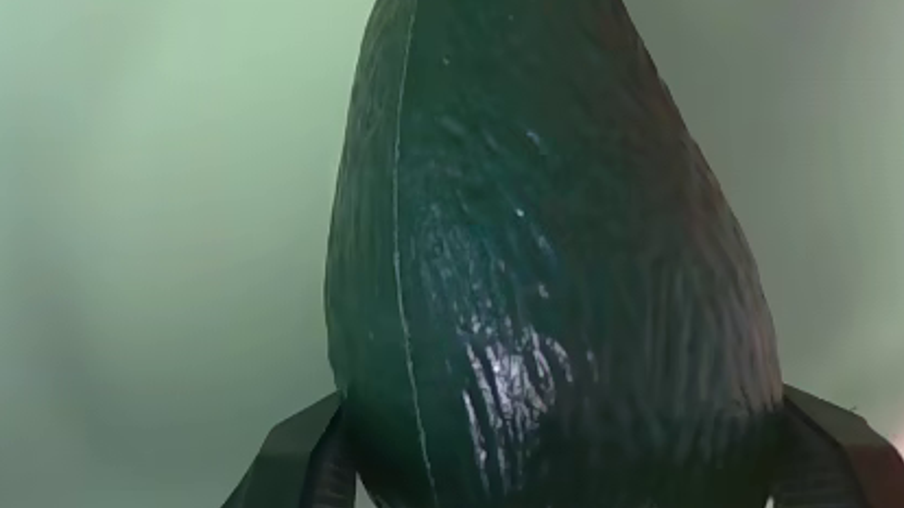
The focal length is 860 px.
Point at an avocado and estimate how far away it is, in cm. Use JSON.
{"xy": [555, 365], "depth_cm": 10.2}
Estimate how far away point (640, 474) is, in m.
0.107
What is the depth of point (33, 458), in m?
0.137
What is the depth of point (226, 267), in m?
0.139
